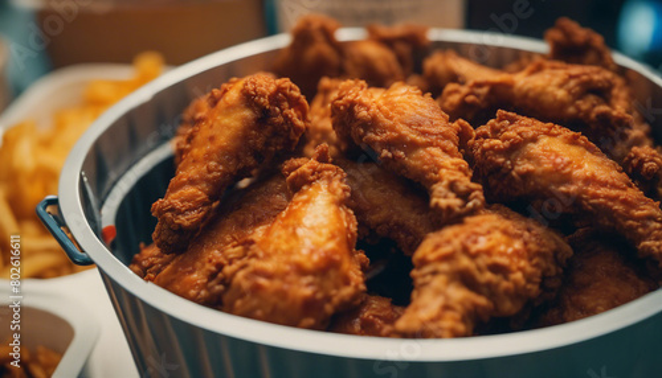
Need depth of the fried chicken at pixel <552, 102> from the camera. Use a full sentence.
The camera is separated from the fried chicken at pixel <552, 102> by 54.5 cm.
The fried chicken at pixel <552, 102> and the metal handle bracket at pixel <58, 231>: distance? Use a full sentence.
A straight line from the fried chicken at pixel <552, 102> to the metal handle bracket at pixel <58, 231> would be 27.7 cm long.
distance from camera to the metal handle bracket? Use a full sentence.
The metal handle bracket has a depth from the camera of 53.3 cm.
What's the camera depth reading for the fried chicken drumstick at pixel <228, 151>? Use a full sentence.
Along the camera's viewing axis, the fried chicken drumstick at pixel <228, 151> is 52.6 cm out.
How far away from the viewer does pixel <401, 192> sit? Use a full sentence.
The picture puts pixel <401, 192> at a depth of 51.3 cm.
How far is it from pixel <581, 38> over to the fried chicken drumstick at pixel <228, 151>? Use a full sentence.
Measured in 3D, the distance from pixel <581, 38> to the fried chicken drumstick at pixel <228, 151> is 24.3 cm.
Estimate the distance from the camera to pixel <531, 130>. Use a full sentence.
The range from the camera to pixel <531, 130> is 50.7 cm.
